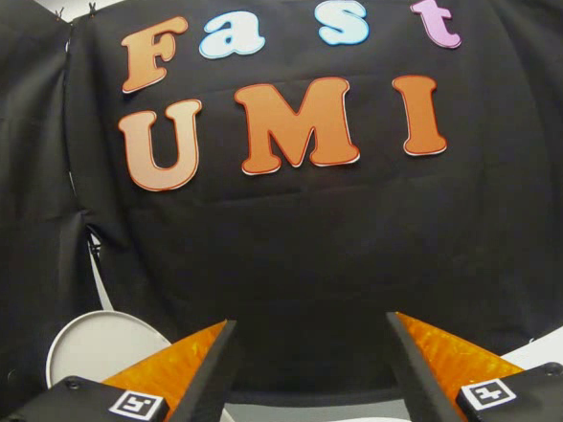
Comparing the surface at (320, 102) with the surface at (169, 301), the nearer to the camera is the surface at (320, 102).
The distance from the surface at (379, 360) to the surface at (386, 36) is 147.3 centimetres.
Taking depth into account, the surface at (320, 102) and the surface at (337, 82) are 10.9 centimetres apart.
